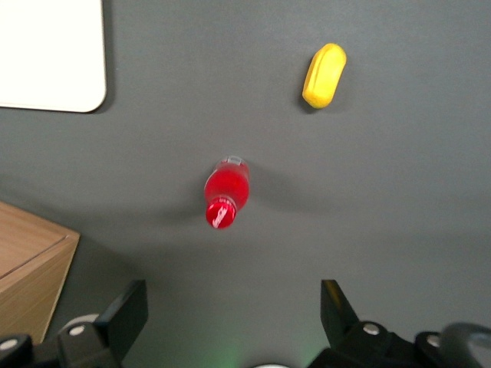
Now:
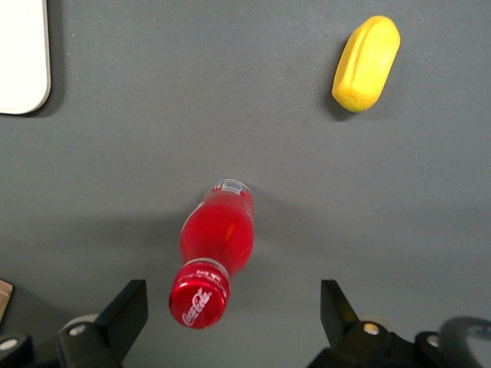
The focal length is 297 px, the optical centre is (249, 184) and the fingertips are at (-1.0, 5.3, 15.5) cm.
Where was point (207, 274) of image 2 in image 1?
[225, 200]
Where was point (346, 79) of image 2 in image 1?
[309, 87]
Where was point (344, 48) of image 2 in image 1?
[310, 64]
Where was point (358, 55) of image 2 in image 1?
[317, 71]
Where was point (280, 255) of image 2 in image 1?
[269, 208]
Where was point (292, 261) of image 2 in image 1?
[278, 213]
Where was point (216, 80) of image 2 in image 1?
[221, 85]
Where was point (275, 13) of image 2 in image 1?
[263, 38]
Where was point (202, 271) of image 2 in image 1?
[222, 199]
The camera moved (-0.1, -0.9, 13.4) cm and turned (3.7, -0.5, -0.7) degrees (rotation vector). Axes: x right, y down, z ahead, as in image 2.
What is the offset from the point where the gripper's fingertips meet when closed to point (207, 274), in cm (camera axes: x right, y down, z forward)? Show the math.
In image 1: (225, 200)
Lens distortion: small
With the camera's turn undone = (225, 200) rotated by (-3.7, 0.5, 0.7) degrees = (227, 219)
Parallax in y = 219 - 274 = -55 px
Pixels from centre = 219 - 184 = 35 px
Depth = (focal length * move down - pixels from centre * move ahead) / parallax = (297 * (-0.9) - 35 * 13.4) / (-55) = (-267.3 - 469) / (-55) = -736.3 / (-55) = 13.4 cm
Right of the camera = (x - centre x) * depth / focal length = (207 - 249) * 13.4 / 297 = -1.9 cm
Down from the camera = (y - centre y) * depth / focal length = (274 - 184) * 13.4 / 297 = 4.1 cm
Offset = (right, down, depth) - fingertips = (-1.9, 4.1, 13.4) - (-1.0, 5.3, 15.5) = (-0.9, -1.2, -2.1) cm
Between the fingers? maybe
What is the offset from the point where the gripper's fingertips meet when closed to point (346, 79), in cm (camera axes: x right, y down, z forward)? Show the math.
In image 1: (309, 87)
Lens distortion: small
With the camera's turn undone = (309, 87) rotated by (-3.7, 0.5, 0.7) degrees = (312, 108)
Parallax in x = 312 - 346 = -34 px
Pixels from centre = 312 - 249 = 63 px
Depth = (focal length * move right - pixels from centre * move ahead) / parallax = (297 * (-0.1) - 63 * 13.4) / (-34) = (-29.7 - 844.2) / (-34) = -873.9 / (-34) = 25.7 cm
Right of the camera ~ 8.5 cm
Down from the camera ~ -9.2 cm
Offset = (right, down, depth) - fingertips = (8.5, -9.2, 25.7) - (-1.0, 5.3, 15.5) = (9.5, -14.5, 10.2) cm
Between the fingers? no
